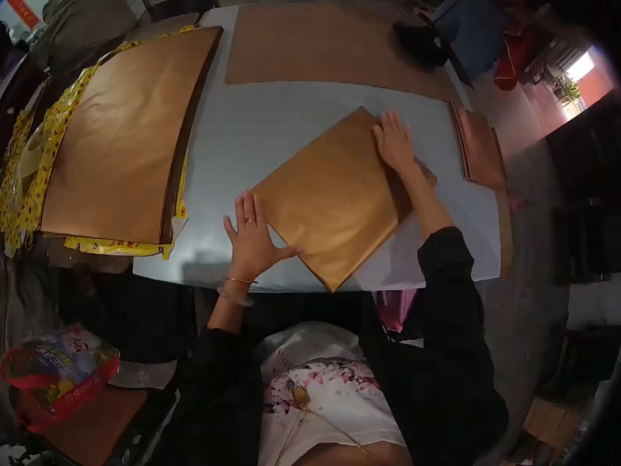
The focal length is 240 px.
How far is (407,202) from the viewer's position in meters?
0.48

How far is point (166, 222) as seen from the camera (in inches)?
16.01

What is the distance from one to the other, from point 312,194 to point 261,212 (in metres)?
0.10

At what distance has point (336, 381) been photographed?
0.24 metres

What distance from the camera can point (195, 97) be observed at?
45.5cm

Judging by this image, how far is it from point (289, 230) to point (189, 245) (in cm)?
19.6

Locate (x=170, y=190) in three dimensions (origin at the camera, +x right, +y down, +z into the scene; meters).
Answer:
(-0.280, -0.088, 0.417)

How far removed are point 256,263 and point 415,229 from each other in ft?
1.09

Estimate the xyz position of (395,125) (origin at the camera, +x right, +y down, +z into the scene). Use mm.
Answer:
(203, -245, 485)

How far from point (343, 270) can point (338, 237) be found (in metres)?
0.06

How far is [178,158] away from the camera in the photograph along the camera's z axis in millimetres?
430

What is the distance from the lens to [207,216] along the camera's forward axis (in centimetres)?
42.6

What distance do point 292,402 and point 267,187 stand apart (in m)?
0.37

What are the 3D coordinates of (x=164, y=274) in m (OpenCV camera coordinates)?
(-0.287, 0.083, 0.402)

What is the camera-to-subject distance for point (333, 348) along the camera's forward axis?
0.43 metres

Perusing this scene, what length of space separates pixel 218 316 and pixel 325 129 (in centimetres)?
42.8

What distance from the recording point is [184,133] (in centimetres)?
44.0

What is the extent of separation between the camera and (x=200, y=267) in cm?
41.2

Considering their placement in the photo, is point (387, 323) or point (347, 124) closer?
point (347, 124)
